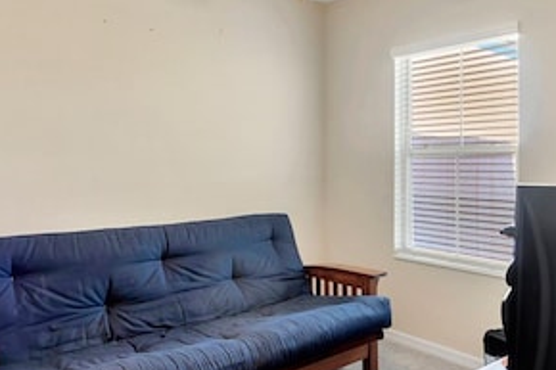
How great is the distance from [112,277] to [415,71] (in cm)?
239

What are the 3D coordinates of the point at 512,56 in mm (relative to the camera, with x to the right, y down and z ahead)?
(1390, -765, 2901)

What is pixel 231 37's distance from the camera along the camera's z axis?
352 centimetres

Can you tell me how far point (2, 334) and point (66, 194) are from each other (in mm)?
833

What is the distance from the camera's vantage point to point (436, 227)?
343 cm

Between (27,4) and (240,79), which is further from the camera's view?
(240,79)

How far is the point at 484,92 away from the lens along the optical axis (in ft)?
10.1

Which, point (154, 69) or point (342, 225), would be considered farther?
point (342, 225)

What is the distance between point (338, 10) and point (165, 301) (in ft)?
8.48

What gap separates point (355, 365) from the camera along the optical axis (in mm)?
3212

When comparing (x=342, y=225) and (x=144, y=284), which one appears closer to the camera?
(x=144, y=284)

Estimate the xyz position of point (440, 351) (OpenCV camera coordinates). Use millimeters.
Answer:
(1064, 1083, 3321)

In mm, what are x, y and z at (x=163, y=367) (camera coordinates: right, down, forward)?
(-472, 751, 2136)

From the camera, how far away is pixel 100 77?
2958 mm

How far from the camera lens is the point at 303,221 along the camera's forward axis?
4012 millimetres

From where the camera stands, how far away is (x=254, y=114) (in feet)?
12.0

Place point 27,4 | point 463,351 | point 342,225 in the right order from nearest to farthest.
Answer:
point 27,4 < point 463,351 < point 342,225

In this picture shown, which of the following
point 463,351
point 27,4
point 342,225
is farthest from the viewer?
point 342,225

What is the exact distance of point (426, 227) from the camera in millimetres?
3493

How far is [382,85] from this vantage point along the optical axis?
3632 millimetres

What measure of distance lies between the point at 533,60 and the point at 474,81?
0.41 m

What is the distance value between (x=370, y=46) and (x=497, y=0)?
998 millimetres

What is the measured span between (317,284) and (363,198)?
81cm
